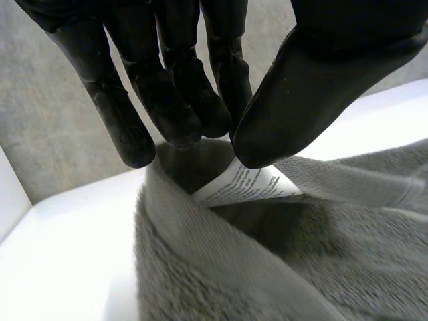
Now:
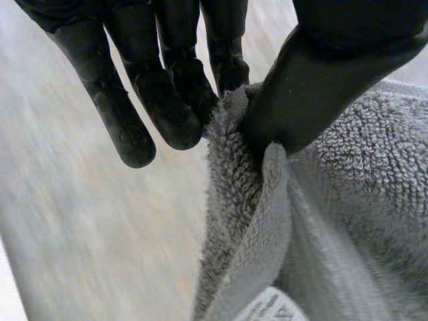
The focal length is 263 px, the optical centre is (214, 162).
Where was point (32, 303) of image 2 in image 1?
out of view
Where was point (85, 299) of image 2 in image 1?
[28, 101]
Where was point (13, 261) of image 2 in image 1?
out of view
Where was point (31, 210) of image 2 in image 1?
out of view
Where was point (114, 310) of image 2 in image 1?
[54, 114]
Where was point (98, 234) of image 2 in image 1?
[36, 47]
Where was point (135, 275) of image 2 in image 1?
[72, 88]
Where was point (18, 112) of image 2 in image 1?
out of view
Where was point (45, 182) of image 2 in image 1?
out of view
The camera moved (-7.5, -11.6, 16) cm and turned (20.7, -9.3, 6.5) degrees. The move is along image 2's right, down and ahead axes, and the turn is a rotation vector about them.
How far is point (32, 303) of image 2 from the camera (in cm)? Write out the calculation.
Match in image 1: out of view, so can't triangulate
Depth by eye ~ 44.0 cm
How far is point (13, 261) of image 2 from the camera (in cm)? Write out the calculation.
Match in image 1: out of view, so can't triangulate
Depth by eye ~ 44.6 cm
